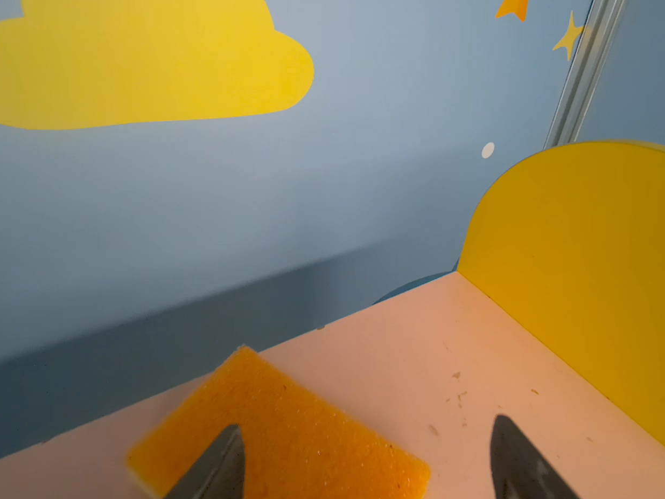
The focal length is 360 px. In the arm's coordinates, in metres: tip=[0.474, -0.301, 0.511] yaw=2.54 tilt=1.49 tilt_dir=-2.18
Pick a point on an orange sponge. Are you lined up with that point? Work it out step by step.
Orange sponge: pixel (321, 468)
Going straight down, the gripper lands: below the image
Gap right in the image ≈ -0.011 m
Gap up in the image ≈ 0.035 m
Image right, in the arm's axes = (cos(yaw), sin(yaw)) = (cos(2.54), sin(2.54)) = (-0.824, 0.566)
Image up, in the arm's axes = (-sin(yaw), cos(yaw)) = (-0.566, -0.824)
Move = gap right × image right + gap up × image up = -0.011 × (-0.824, 0.566) + 0.035 × (-0.566, -0.824) = (-0.011, -0.035) m
Target = tip + move = (0.474, -0.301) + (-0.011, -0.035) = (0.463, -0.336) m
Length of the move = √((-0.011)² + (-0.035)²) = 0.037 m
Lined up (within 0.02 m)? 0.037 ≥ 0.02, so no
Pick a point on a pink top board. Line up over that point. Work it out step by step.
Pink top board: pixel (382, 362)
Going straight down, the gripper lands: below the image
Gap right in the image ≈ 0.023 m
Gap up in the image ≈ 0.101 m
Image right, in the arm's axes = (cos(yaw), sin(yaw)) = (cos(2.54), sin(2.54)) = (-0.824, 0.566)
Image up, in the arm's axes = (-sin(yaw), cos(yaw)) = (-0.566, -0.824)
Move = gap right × image right + gap up × image up = 0.023 × (-0.824, 0.566) + 0.101 × (-0.566, -0.824) = (-0.076, -0.070) m
Target = tip + move = (0.474, -0.301) + (-0.076, -0.070) = (0.398, -0.371) m
Length of the move = √((-0.076)² + (-0.070)²) = 0.103 m
Lined up before moving (within 0.02 m)? 0.103 ≥ 0.02, so no
